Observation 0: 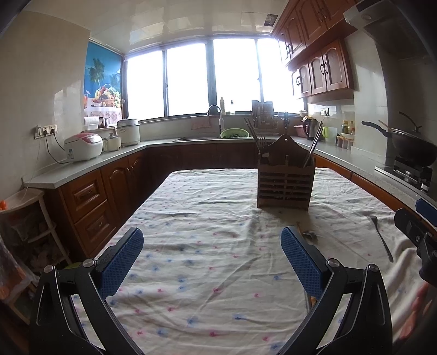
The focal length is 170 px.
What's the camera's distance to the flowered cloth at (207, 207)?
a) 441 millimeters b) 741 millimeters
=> a)
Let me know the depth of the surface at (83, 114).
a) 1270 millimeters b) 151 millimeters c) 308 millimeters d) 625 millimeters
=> a)
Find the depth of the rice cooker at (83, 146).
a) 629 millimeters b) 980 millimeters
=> b)
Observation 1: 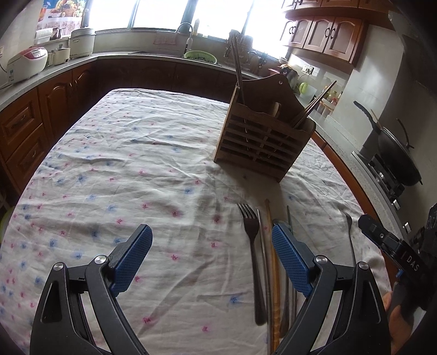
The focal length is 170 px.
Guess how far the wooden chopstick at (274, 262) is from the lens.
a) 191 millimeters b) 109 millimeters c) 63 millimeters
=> a)
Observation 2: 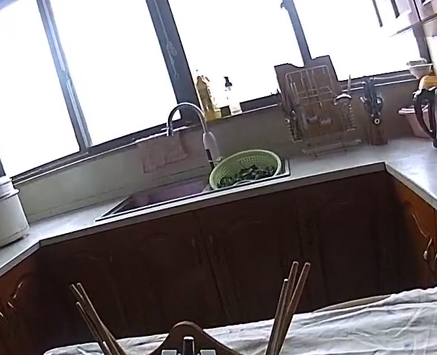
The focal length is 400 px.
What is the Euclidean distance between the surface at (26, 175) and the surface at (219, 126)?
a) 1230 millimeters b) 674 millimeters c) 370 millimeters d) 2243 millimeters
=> a)
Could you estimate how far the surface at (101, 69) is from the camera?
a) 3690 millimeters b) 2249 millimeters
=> b)
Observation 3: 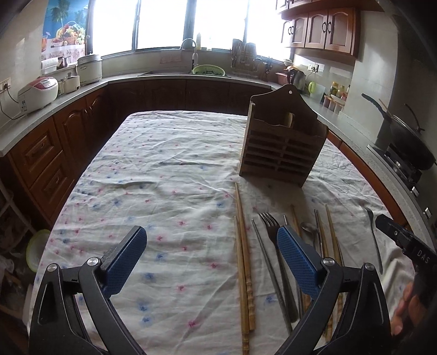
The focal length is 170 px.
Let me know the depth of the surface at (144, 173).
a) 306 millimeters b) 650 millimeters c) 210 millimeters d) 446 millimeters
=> a)
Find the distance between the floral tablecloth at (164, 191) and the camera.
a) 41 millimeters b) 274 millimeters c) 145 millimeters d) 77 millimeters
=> b)
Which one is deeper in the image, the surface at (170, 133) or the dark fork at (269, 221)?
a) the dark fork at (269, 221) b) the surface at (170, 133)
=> b)
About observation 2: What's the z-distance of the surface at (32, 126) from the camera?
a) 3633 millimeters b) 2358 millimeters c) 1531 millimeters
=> b)
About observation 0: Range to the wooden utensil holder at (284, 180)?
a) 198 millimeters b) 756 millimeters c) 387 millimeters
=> c)
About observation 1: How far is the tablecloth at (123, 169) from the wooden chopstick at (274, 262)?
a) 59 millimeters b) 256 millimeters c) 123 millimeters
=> b)
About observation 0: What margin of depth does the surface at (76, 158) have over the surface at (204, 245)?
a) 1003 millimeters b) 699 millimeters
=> b)
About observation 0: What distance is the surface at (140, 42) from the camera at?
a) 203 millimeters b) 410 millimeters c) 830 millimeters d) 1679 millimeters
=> d)
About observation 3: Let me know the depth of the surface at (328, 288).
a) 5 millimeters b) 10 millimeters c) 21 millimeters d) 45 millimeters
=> d)
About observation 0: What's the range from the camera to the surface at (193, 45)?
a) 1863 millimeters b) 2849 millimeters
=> a)
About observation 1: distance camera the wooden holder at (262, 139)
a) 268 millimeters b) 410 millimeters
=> a)
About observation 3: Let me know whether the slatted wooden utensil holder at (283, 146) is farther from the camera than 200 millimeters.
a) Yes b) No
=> a)
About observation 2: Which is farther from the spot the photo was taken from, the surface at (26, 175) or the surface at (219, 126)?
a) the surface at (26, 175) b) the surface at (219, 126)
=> a)
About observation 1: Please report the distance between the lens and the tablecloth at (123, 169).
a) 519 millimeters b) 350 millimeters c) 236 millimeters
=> c)
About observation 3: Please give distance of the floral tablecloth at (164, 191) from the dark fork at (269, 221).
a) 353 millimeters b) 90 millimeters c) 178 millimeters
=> c)
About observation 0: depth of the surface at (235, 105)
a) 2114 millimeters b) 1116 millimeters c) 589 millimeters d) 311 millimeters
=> a)
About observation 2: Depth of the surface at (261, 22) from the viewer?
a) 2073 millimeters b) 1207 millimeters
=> a)
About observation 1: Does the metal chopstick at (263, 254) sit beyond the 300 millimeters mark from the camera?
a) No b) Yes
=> a)
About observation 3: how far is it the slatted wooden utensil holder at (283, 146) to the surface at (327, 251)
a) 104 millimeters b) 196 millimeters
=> b)
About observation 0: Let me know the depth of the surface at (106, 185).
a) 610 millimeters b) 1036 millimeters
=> b)
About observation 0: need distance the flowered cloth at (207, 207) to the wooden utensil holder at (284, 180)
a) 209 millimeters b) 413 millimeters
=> a)
